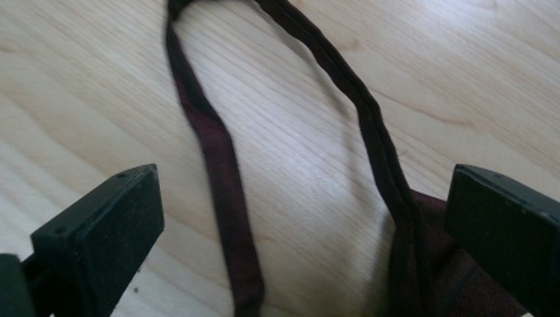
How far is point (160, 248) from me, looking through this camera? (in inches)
4.6 inches
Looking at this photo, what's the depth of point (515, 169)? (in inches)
5.2 inches
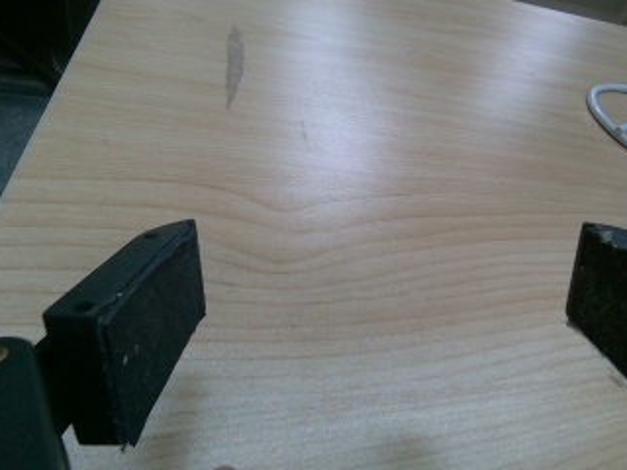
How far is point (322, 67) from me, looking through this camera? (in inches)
9.7 inches
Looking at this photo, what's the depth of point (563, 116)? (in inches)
10.8 inches
